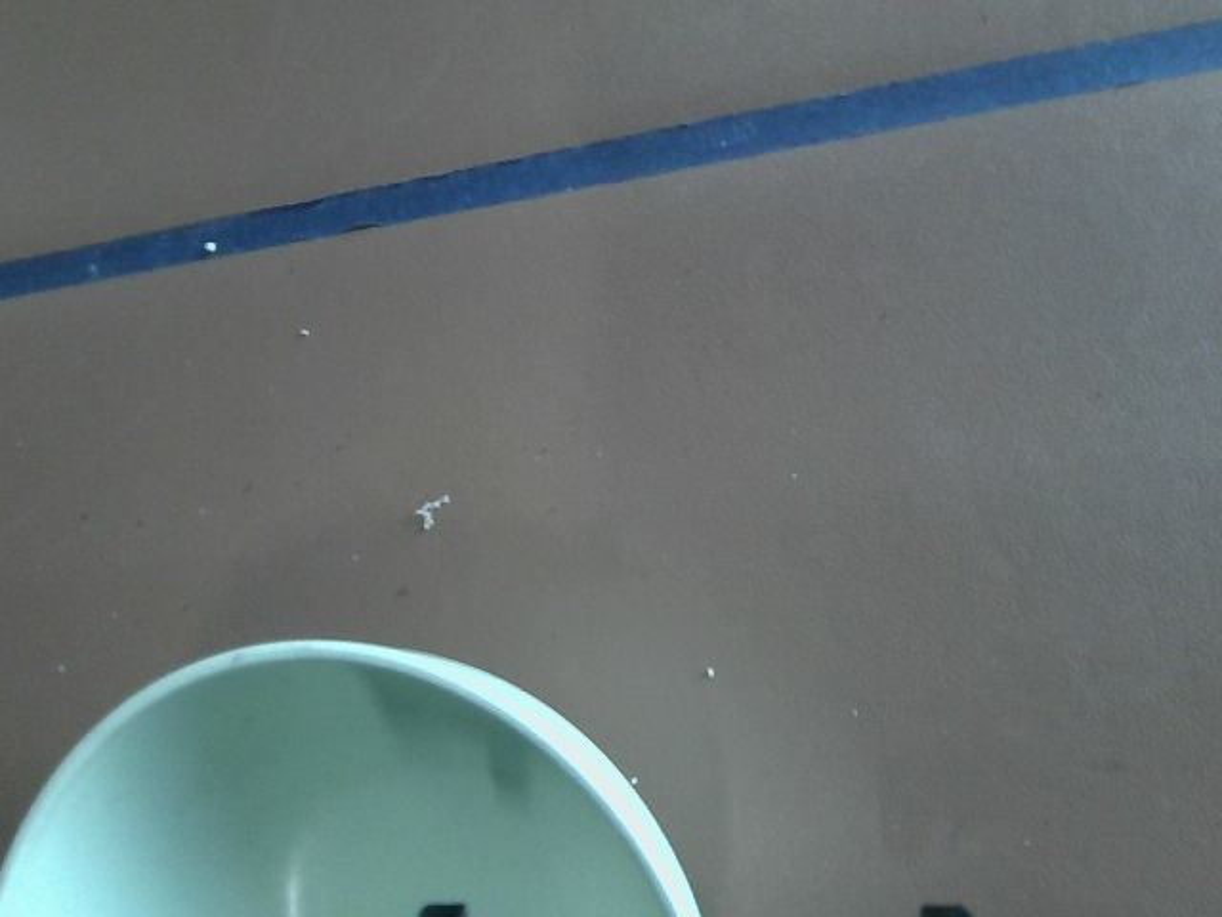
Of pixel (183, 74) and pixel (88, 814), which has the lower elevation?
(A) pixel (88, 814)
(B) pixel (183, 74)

B

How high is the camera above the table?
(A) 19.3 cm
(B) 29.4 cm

A

